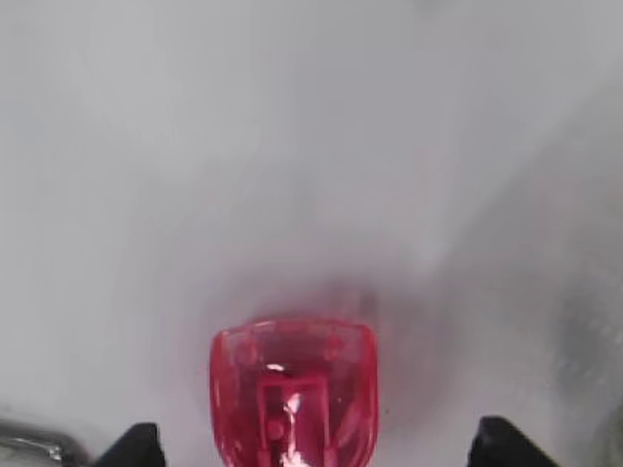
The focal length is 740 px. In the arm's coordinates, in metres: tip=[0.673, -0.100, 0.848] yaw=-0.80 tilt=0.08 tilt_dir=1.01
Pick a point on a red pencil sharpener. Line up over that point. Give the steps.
Red pencil sharpener: at (291, 381)
Spot straight below the gripper: (312, 344)
Gap right in the picture ≈ -0.004 m
Gap up in the picture ≈ -0.009 m
Picture right, in the arm's axes = (cos(yaw), sin(yaw)) = (cos(-0.80), sin(-0.80)) = (0.697, -0.717)
Picture up, in the arm's axes = (-sin(yaw), cos(yaw)) = (0.717, 0.697)
Move = gap right × picture right + gap up × picture up = -0.004 × (0.697, -0.717) + (-0.009) × (0.717, 0.697) = (-0.009, -0.003) m
Goal = tip + move = (0.673, -0.100) + (-0.009, -0.003) = (0.664, -0.103) m
Distance to move = √((-0.009)² + (-0.003)²) = 0.009 m
Already lined up (within 0.02 m)? 0.009 < 0.02, so yes
